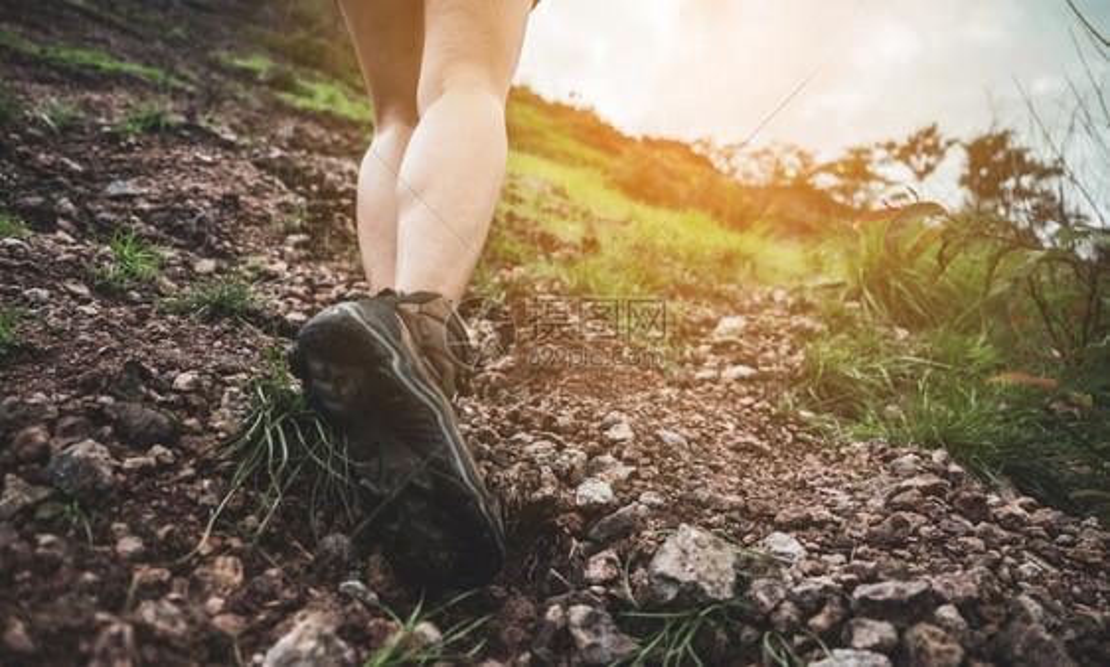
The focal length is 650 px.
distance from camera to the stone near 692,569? Approximately 58.7 centimetres
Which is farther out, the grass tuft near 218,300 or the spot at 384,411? The grass tuft near 218,300
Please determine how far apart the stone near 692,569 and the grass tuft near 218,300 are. Approximately 68.4 centimetres
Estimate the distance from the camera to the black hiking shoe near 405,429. Approximately 55.7 centimetres
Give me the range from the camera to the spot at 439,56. Approximately 69.9 centimetres
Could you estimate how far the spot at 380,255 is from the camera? Approximately 86.6 centimetres
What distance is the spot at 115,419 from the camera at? Approximately 59.7 centimetres
